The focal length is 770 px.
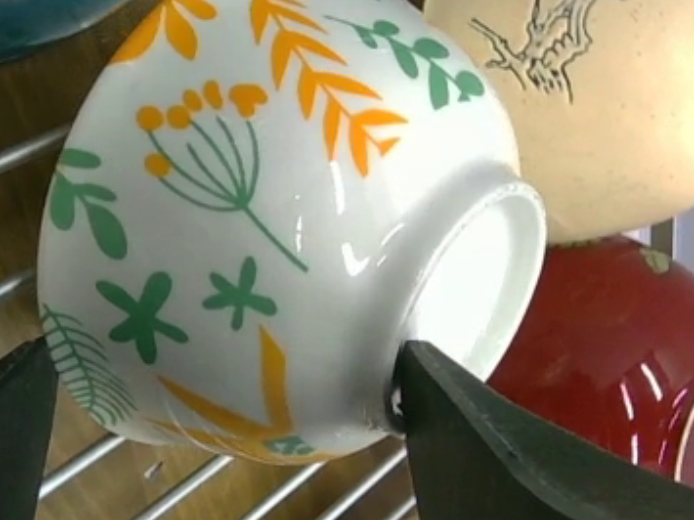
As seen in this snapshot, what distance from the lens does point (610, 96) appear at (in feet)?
0.659

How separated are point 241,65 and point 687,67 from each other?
125 millimetres

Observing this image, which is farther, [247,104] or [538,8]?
[538,8]

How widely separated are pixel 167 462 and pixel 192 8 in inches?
6.17

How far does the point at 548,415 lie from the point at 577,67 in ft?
0.376

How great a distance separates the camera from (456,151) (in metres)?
0.137

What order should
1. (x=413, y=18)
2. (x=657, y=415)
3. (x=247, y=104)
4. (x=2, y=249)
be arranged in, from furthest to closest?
(x=657, y=415), (x=2, y=249), (x=413, y=18), (x=247, y=104)

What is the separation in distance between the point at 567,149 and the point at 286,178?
0.109m

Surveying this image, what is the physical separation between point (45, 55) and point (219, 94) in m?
0.082

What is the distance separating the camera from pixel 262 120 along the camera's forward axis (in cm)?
12.6

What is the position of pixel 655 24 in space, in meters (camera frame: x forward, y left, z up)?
(0.198, -0.076, 0.058)

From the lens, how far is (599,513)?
7.1 centimetres

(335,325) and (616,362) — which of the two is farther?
(616,362)

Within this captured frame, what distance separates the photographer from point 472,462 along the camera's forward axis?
0.100 metres

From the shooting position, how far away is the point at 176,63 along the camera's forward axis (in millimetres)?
128

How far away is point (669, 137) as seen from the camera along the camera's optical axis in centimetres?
20.5

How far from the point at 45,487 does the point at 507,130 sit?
4.99 inches

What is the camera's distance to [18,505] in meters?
0.119

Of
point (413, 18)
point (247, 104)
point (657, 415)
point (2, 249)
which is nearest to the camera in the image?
point (247, 104)

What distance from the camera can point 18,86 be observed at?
0.180m

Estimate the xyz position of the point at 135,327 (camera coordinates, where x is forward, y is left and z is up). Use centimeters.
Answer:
(13.1, 3.7, -1.2)

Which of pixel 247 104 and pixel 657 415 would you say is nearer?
pixel 247 104

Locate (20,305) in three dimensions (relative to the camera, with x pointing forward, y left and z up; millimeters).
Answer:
(193, 85, -12)
